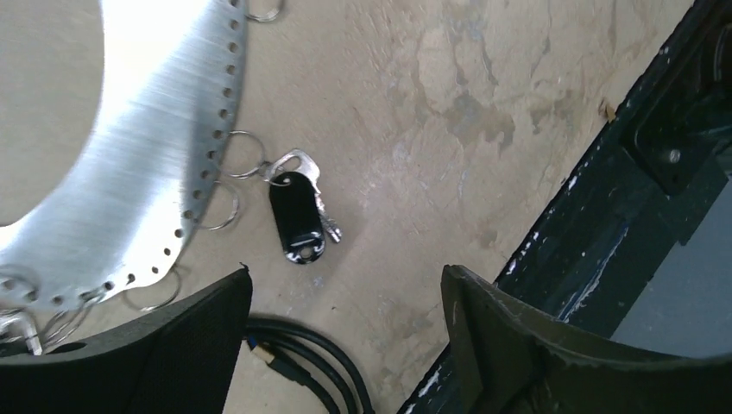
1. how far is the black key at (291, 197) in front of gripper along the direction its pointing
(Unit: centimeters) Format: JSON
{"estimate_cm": 4.3}
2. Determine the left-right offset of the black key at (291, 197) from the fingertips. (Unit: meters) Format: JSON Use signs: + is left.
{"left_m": 0.031}
